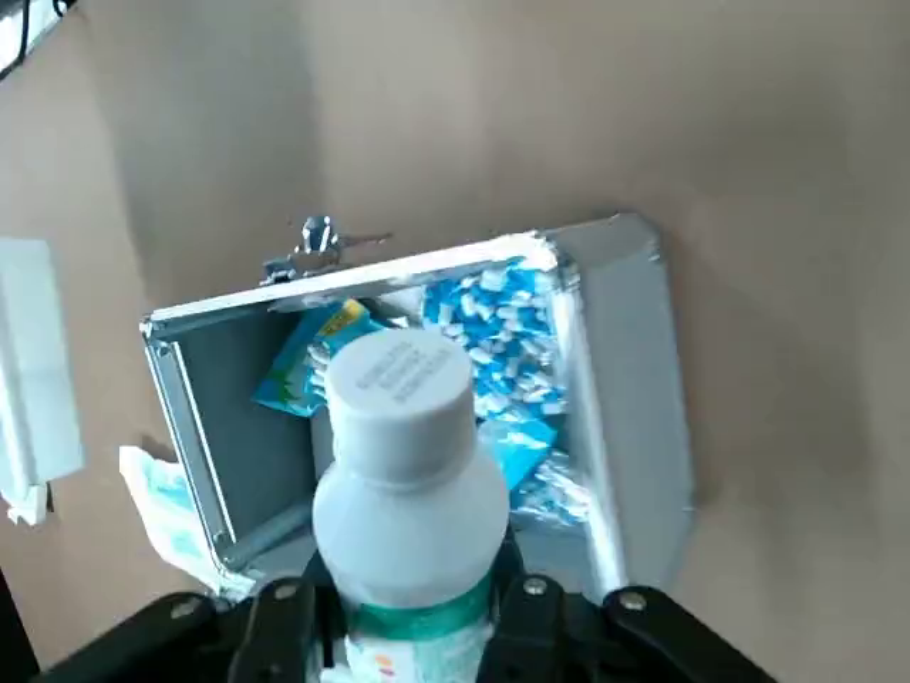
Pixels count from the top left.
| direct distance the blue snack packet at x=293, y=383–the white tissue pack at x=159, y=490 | 33.5 centimeters. |
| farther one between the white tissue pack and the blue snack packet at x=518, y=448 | The white tissue pack. |
